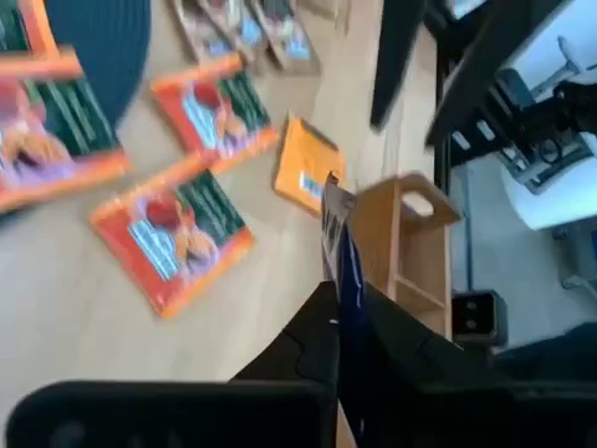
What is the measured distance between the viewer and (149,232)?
0.696 feet

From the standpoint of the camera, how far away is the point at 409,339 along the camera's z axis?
0.231 feet

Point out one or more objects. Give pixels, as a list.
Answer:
- blue tea sachet (335,237)

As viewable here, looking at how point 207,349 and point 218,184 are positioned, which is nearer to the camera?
point 207,349

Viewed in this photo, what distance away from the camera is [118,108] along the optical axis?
22.0 centimetres

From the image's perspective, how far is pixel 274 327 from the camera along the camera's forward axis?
25.3 centimetres

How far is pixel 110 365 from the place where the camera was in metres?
0.184

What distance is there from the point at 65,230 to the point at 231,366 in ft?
0.367

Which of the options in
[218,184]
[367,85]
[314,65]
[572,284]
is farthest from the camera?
[572,284]

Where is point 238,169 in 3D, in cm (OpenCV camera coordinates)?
(-4.0, -3.6, 26.9)

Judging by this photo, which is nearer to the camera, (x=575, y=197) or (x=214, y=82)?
(x=214, y=82)

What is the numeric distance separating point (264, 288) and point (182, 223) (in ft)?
0.219

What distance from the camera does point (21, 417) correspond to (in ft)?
0.117

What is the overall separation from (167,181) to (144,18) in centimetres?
10.7

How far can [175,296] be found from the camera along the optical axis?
21.3 cm

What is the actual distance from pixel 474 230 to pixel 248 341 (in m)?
2.490

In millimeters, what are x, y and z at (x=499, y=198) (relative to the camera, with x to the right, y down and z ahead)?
(1449, -184, 2896)

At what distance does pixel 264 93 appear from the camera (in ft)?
1.006
